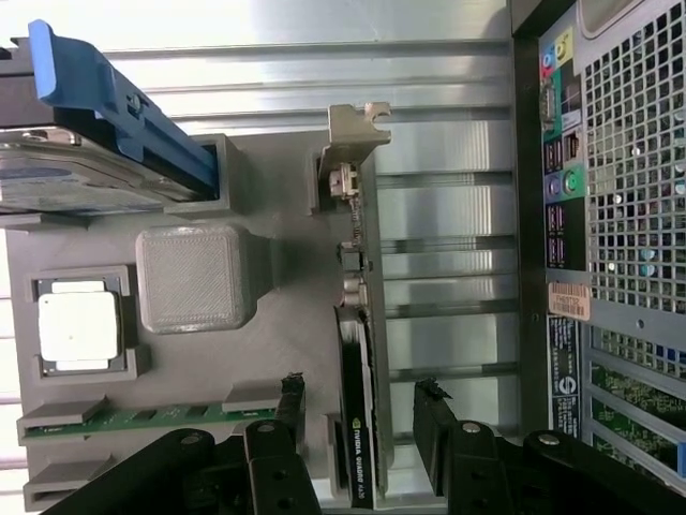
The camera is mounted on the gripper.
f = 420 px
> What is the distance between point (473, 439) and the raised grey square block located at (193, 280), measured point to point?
Approx. 7.8 cm
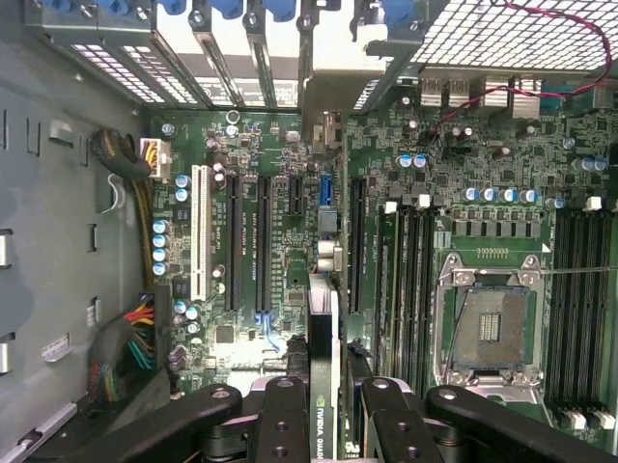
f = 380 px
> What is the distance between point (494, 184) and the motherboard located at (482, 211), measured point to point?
Approx. 2.0 cm
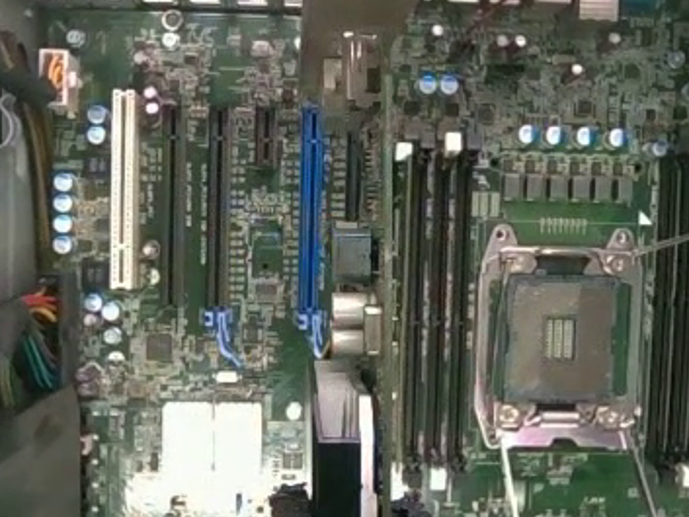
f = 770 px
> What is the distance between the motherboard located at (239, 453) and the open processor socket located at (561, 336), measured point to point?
Approx. 15.8 cm
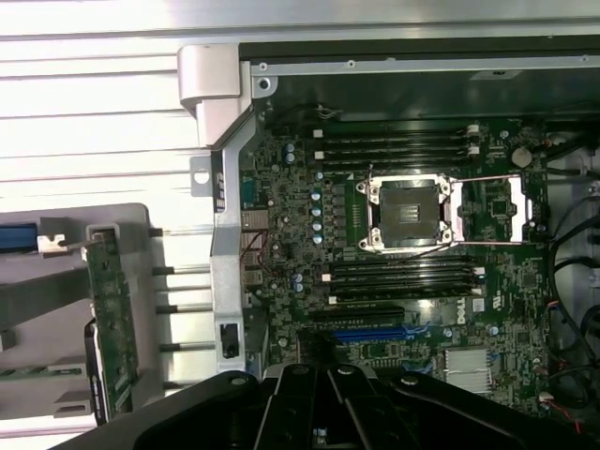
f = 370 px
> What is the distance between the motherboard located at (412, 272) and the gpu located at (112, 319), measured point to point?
Approx. 27.8 cm
